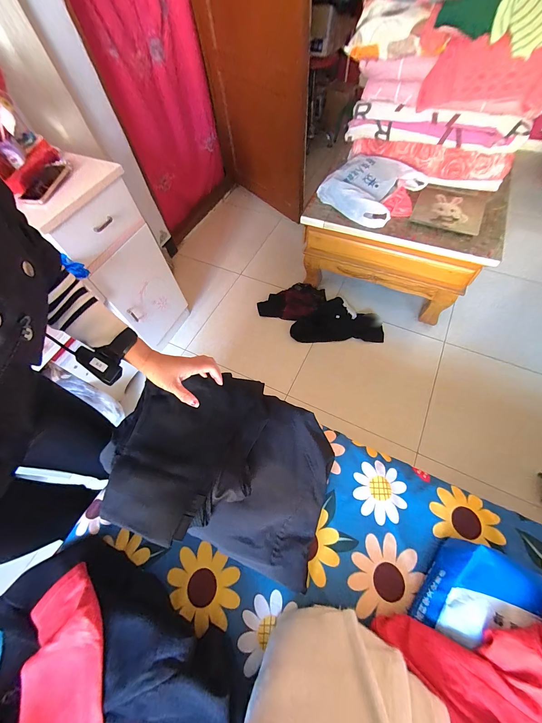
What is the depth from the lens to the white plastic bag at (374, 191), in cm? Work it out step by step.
Edges: (330, 173), (410, 216)
True span across the line of sight: about 39.4 cm
Span in pixels = sqrt((410 - 330)^2 + (216 - 173)^2) = 91 px
Focal length: about 270 px
Depth = focal length * true span / span in pixels = 270 * 39.4 / 91 = 116.9 cm
